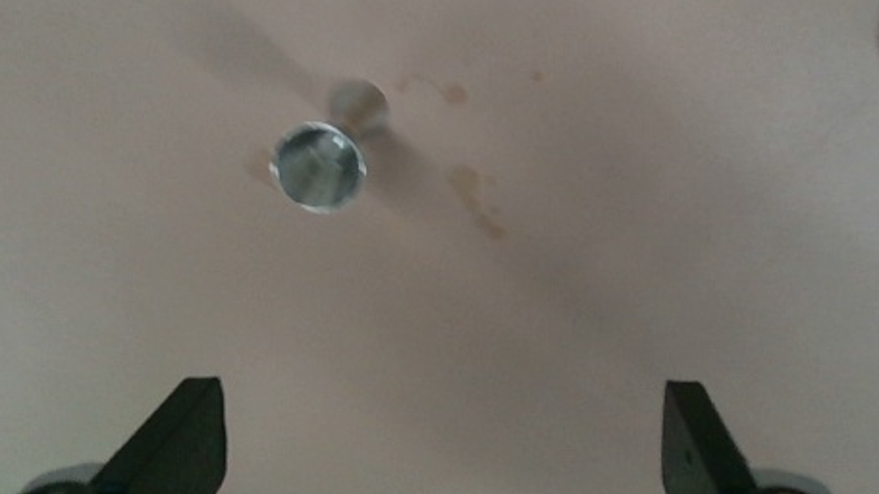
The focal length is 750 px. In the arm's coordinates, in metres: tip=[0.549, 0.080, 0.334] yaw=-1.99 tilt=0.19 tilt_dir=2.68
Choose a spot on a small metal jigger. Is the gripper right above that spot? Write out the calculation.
Small metal jigger: pixel (319, 166)
Spot straight below the gripper: (477, 91)
Offset right in the picture ≈ -0.082 m
Offset up in the picture ≈ -0.016 m
Picture right, in the arm's axes = (cos(yaw), sin(yaw)) = (cos(-1.99), sin(-1.99)) = (-0.407, -0.913)
Picture up, in the arm's axes = (-sin(yaw), cos(yaw)) = (0.913, -0.407)
Move = offset right * picture right + offset up * picture up = -0.082 * (-0.407, -0.913) + (-0.016) * (0.913, -0.407) = (0.019, 0.081) m
Goal = tip + move = (0.549, 0.080) + (0.019, 0.081) = (0.568, 0.161) m
Length of the move = sqrt(0.019^2 + 0.081^2) = 0.083 m
Lined up (within 0.02 m)? 0.083 >= 0.02, so no
